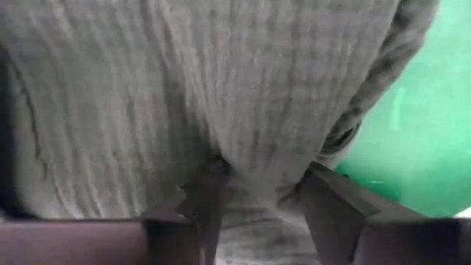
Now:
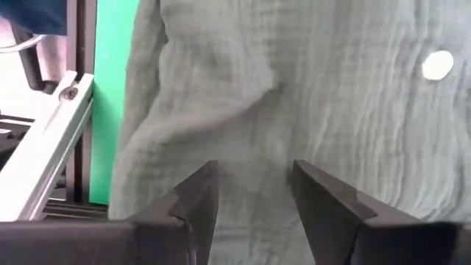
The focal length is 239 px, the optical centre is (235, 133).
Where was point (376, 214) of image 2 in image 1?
on the gripper
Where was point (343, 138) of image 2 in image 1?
[64, 112]
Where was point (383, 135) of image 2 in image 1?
[102, 115]
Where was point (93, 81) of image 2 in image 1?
out of view
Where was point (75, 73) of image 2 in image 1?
out of view
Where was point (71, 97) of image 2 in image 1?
out of view
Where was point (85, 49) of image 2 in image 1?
out of view
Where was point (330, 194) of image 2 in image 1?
on the gripper
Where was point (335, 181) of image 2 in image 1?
on the gripper
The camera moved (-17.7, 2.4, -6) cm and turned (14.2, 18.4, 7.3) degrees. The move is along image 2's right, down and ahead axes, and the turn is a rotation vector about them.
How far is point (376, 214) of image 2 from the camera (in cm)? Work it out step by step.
In image 1: it moves with the camera, so can't triangulate
Depth by eye ≈ 5.9 cm
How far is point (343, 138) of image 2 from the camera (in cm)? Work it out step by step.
In image 1: (64, 112)
Lens distortion: small
Corrected for the turn = (64, 112) rotated by (-14.2, -18.4, -7.3) degrees = (-99, 213)
Shift in x = -99 - 343 = -442 px
Pixels from centre = -99 - 235 = -334 px
Depth = (focal length · move right - pixels from centre · move ahead) / shift = (239 · (-17.7) - (-334) · (-6)) / (-442) = (-4230.3 - 2004) / (-442) = -6234.3 / (-442) = 14.1 cm
